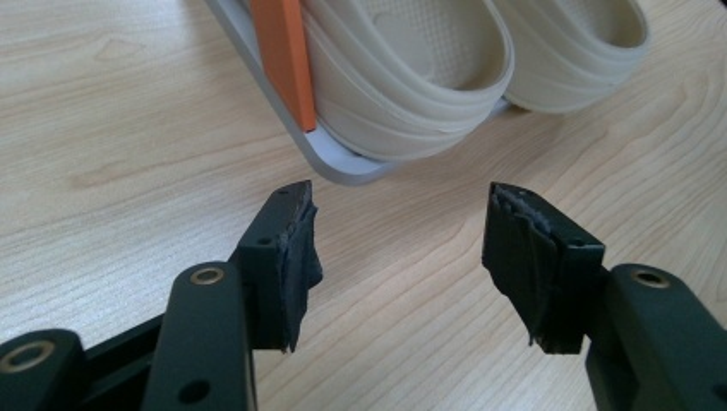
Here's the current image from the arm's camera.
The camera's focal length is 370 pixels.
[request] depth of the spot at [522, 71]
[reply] 8.0 in
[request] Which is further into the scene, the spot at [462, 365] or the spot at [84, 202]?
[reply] the spot at [462, 365]
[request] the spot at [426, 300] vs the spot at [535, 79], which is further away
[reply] the spot at [535, 79]
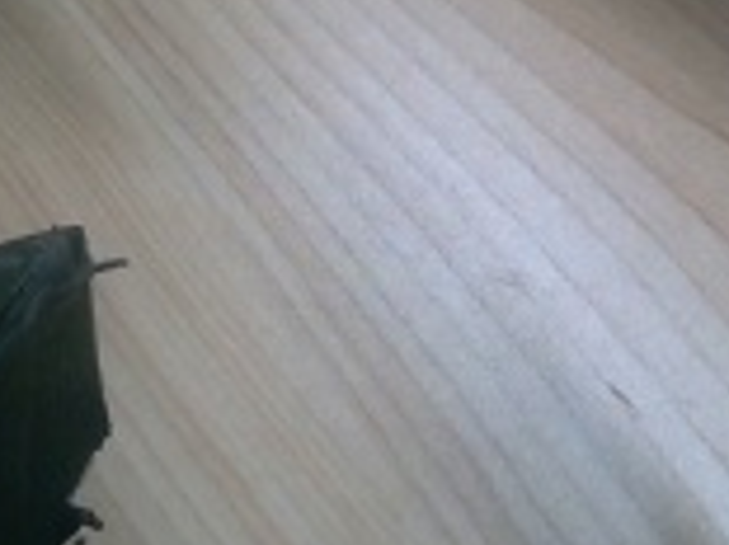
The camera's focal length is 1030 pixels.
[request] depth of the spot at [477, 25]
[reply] 7.4 in
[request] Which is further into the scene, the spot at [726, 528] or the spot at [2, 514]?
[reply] the spot at [726, 528]
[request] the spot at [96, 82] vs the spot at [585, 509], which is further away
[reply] the spot at [96, 82]
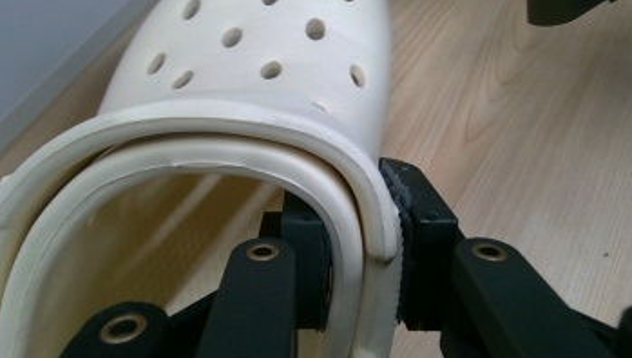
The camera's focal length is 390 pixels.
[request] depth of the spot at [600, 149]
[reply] 8.7 in
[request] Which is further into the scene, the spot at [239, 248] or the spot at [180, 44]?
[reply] the spot at [180, 44]
